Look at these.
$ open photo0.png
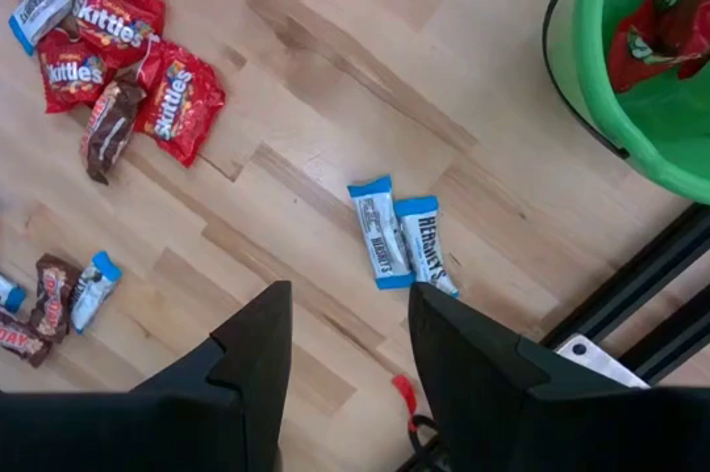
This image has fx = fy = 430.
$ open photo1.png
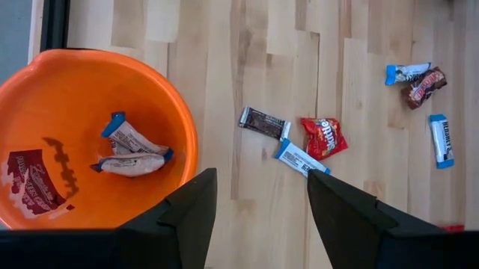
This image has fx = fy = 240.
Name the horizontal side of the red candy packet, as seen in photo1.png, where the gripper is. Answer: Left.
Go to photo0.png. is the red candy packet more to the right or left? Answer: Left.
